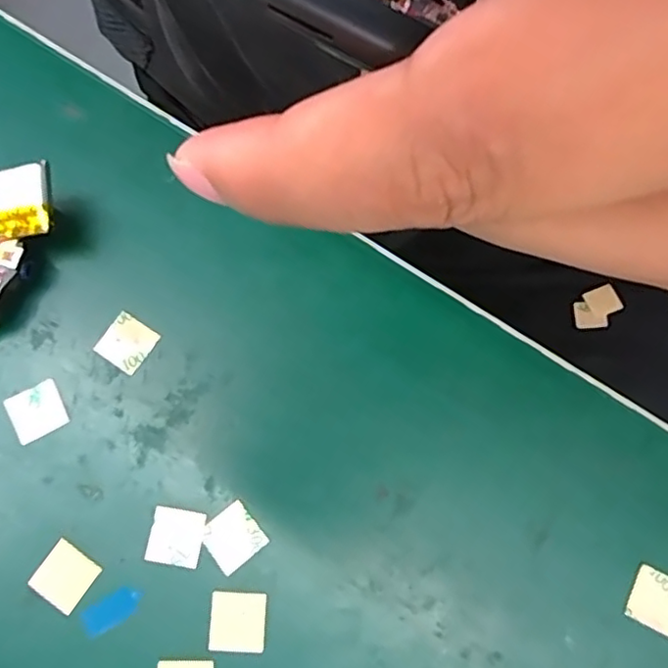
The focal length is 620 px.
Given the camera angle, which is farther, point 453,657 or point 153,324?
point 153,324

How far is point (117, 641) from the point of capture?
0.17 meters

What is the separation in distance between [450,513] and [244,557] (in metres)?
0.06

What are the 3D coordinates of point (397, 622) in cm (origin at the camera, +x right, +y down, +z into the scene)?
(1.8, 8.2, 17.5)

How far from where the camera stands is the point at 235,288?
19.9 centimetres

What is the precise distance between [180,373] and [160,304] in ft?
0.08

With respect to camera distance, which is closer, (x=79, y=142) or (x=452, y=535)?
(x=452, y=535)

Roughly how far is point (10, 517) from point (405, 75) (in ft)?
0.57

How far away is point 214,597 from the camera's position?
17.6cm

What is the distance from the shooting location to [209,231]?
20.4 centimetres

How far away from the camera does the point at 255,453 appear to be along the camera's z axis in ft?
0.61

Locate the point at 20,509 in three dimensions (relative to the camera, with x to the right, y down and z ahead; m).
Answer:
(-0.093, 0.052, 0.183)

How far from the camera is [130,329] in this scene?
19.5cm

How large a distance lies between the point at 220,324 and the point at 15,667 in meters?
0.11

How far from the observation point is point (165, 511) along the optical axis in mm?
182

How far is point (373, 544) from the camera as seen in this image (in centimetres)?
18.0

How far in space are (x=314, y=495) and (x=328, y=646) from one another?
0.04 m

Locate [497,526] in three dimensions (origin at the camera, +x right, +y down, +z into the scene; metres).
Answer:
(0.048, 0.056, 0.180)

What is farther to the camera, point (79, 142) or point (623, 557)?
point (79, 142)

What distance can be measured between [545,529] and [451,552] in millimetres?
28

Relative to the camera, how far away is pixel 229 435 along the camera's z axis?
18.8 cm
